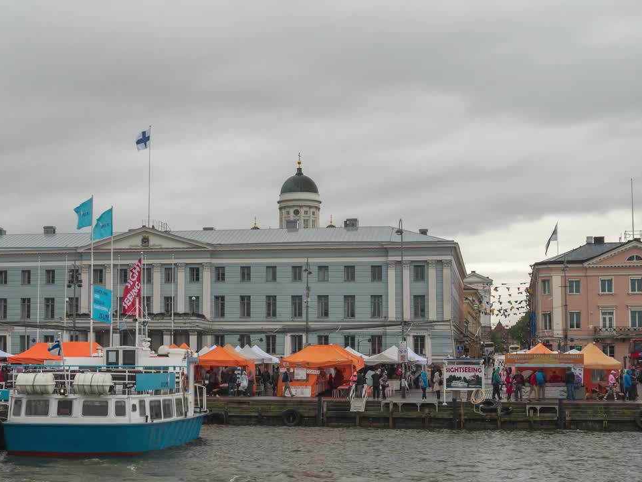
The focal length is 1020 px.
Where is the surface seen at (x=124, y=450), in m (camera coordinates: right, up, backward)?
(-7.12, -7.56, -37.19)

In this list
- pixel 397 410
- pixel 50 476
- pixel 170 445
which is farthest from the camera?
pixel 397 410

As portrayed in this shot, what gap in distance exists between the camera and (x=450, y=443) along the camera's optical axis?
43314 millimetres

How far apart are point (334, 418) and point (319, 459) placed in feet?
37.4

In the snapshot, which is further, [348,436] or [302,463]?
[348,436]

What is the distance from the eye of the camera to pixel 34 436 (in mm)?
36797

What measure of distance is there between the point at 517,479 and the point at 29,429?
17.2 meters

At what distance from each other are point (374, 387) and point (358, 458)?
652 inches

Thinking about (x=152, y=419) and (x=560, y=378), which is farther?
(x=560, y=378)

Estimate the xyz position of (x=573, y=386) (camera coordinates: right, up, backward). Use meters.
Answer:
(12.92, -7.44, -52.07)

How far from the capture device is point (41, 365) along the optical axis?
125ft

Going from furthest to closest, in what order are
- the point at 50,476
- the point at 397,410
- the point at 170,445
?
the point at 397,410 → the point at 170,445 → the point at 50,476

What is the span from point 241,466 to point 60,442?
6469mm

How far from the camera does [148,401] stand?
38.4 m

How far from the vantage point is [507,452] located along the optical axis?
133 feet

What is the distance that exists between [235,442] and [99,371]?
740 cm

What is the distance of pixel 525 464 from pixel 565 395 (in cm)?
1568

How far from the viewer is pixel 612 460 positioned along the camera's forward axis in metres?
38.1

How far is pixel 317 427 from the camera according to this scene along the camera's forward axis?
162 feet

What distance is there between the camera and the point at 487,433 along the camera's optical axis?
154ft

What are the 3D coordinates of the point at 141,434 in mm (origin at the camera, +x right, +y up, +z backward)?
(-6570, -7089, -37643)

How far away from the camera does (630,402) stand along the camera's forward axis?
49.5 metres
